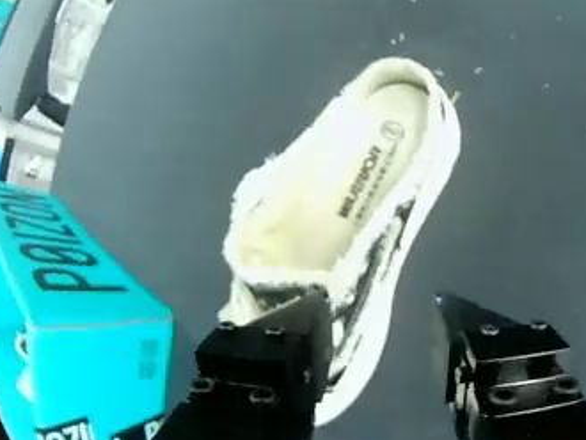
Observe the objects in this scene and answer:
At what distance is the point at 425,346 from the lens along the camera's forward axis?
0.760 feet

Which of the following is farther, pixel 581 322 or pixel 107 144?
pixel 107 144

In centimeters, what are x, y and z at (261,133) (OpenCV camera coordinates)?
(-2.8, -7.2, 31.5)

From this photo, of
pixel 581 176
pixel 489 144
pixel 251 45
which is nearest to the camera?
pixel 581 176

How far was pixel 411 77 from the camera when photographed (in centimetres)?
20.8

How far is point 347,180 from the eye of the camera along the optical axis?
23.7cm

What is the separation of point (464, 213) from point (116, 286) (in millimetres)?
332

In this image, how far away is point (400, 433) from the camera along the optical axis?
235mm

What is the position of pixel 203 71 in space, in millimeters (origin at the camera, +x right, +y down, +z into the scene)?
(-100, -150, 368)

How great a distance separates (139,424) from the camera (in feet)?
1.115

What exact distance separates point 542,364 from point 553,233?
164 millimetres

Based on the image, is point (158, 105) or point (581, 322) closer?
point (581, 322)

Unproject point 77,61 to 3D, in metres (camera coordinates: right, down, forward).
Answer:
(-1.737, -1.090, 2.361)

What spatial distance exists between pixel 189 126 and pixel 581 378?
1.308 feet

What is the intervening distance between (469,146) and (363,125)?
7.3 cm

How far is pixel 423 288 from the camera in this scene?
23.5cm

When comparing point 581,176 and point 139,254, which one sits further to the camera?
point 139,254

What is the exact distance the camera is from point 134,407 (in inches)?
13.01

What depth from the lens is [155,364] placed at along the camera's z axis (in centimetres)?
34.6

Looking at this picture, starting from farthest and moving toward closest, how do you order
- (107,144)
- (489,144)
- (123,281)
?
(107,144)
(123,281)
(489,144)

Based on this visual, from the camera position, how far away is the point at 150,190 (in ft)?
1.291

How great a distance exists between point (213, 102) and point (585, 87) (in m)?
0.322

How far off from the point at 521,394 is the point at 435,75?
23.1 centimetres
